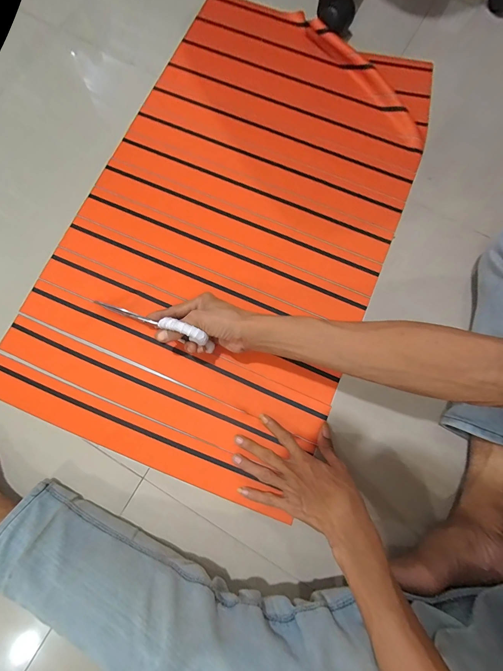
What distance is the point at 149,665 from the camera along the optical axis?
0.868ft

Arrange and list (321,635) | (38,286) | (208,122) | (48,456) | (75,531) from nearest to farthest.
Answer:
(321,635) → (75,531) → (48,456) → (38,286) → (208,122)

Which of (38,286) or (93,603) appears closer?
(93,603)

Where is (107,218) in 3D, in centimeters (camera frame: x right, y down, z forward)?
(-24.3, -19.3, 48.5)

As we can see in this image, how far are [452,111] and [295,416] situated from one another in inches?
24.87

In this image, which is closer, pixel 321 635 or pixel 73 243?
pixel 321 635

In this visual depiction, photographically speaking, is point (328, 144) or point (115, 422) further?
point (328, 144)

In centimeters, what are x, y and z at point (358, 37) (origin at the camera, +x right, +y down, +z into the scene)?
(21.6, -61.7, 67.0)

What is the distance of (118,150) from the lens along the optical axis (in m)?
0.519

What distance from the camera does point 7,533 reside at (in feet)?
1.014

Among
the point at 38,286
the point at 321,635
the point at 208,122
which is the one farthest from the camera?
the point at 208,122

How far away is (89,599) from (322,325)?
390mm

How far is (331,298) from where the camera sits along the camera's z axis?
480 mm

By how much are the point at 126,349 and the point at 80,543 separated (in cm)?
25.0

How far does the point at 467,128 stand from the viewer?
600 millimetres

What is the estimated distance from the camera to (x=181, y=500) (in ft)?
1.283

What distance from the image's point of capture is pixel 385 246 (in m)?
0.506

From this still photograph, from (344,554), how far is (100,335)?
42.1 centimetres

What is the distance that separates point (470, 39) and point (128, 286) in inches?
31.10

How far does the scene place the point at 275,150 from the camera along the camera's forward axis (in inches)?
21.23

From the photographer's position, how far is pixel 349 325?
34.6 centimetres

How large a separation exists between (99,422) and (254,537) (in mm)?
270

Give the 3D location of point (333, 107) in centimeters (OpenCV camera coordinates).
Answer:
(14.2, -40.4, 56.4)
